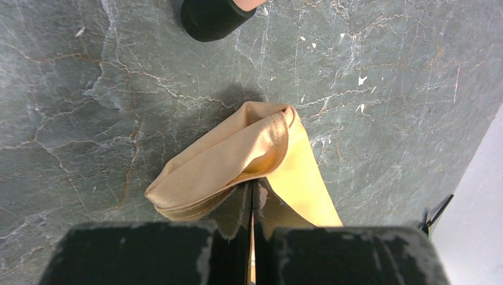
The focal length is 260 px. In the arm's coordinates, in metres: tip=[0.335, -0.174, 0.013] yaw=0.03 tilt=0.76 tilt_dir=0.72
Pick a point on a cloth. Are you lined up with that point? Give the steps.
Cloth: pixel (255, 146)
Going straight down, the gripper lands at: (244, 169)
Gap right in the picture ≈ -0.009 m (measured in the arm's xy plane; from this camera angle, the point appears right of the landing spot)
Gap up in the picture ≈ 0.026 m
Picture right, in the arm's axes = (cos(yaw), sin(yaw)) = (cos(0.03), sin(0.03)) = (1.000, 0.030)
Picture up, in the arm's axes = (-sin(yaw), cos(yaw)) = (-0.030, 1.000)
Move = gap right * picture right + gap up * picture up = -0.009 * (1.000, 0.030) + 0.026 * (-0.030, 1.000) = (-0.010, 0.026) m
Goal = tip + move = (0.335, -0.174) + (-0.010, 0.026) = (0.325, -0.148) m
Length of the move = sqrt((-0.010)^2 + 0.026^2) = 0.028 m
Lined up (within 0.02 m)? 0.028 >= 0.02, so no
